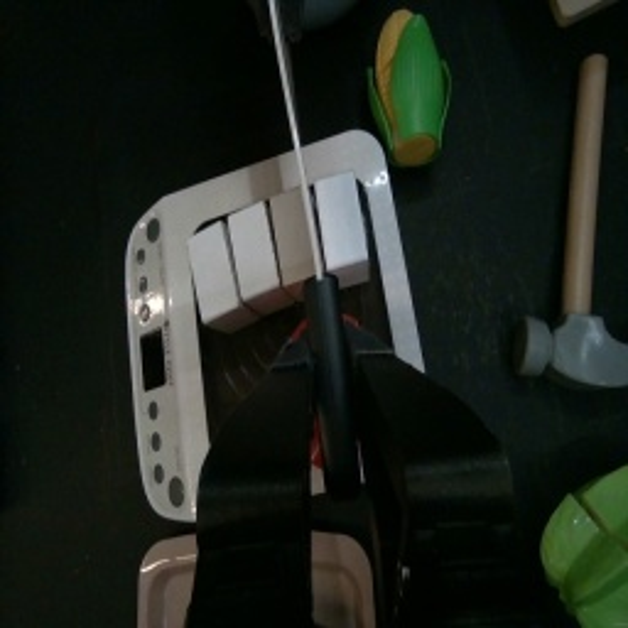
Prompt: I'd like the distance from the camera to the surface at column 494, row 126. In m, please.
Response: about 0.27 m

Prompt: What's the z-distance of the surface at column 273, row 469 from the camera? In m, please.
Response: about 0.07 m

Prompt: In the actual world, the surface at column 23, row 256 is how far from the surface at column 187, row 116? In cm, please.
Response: about 16 cm

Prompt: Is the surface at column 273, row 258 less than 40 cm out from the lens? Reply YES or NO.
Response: YES

